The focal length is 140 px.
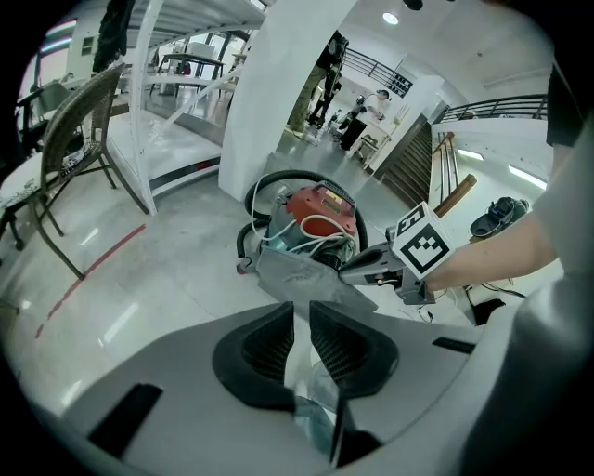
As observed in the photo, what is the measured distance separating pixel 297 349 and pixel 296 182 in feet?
2.74

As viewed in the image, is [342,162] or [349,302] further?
[342,162]

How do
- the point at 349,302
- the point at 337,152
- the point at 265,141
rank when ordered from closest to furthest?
the point at 349,302 < the point at 265,141 < the point at 337,152

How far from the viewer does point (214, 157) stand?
76.1 centimetres

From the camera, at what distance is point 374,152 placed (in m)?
1.91

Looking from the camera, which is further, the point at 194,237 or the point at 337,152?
the point at 337,152

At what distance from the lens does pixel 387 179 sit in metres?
2.11

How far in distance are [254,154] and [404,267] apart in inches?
31.02

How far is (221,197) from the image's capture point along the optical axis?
30.97 inches

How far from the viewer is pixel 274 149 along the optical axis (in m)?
0.78

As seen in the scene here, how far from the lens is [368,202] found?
105.6 centimetres

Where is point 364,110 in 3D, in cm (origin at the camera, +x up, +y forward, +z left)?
(241.3, 202.5, -126.6)

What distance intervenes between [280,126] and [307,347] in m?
1.10

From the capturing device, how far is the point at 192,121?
0.78 m

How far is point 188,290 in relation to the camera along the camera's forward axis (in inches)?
17.18

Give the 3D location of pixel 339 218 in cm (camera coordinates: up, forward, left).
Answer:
(4.7, 37.0, -11.0)

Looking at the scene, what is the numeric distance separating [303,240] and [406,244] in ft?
0.83

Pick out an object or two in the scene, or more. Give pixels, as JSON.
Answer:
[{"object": "wide white column", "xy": [278, 85]}, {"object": "dark chair", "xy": [80, 131]}]
